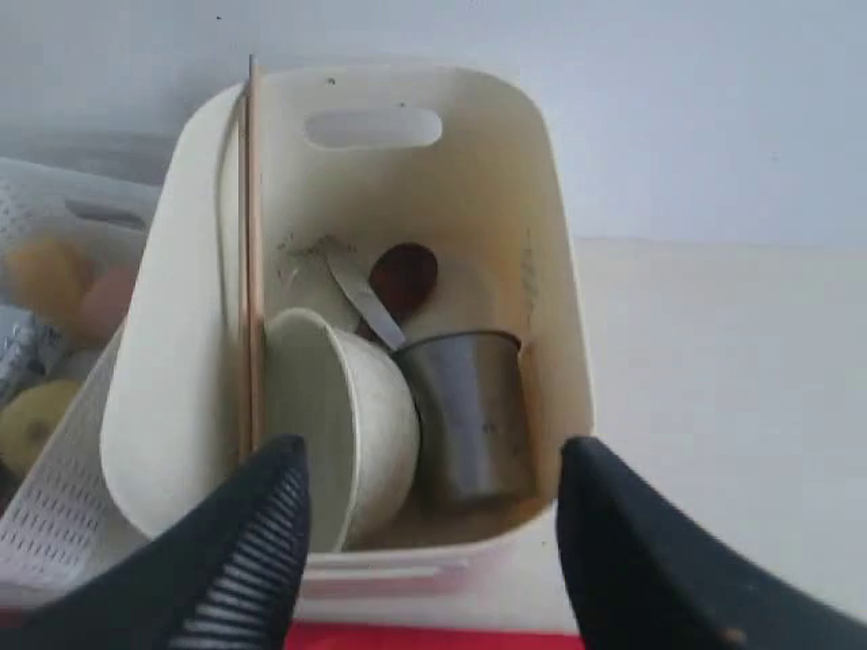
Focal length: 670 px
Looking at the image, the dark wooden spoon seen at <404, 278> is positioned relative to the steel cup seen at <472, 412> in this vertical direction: up.
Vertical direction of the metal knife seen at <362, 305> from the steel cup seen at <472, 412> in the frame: up
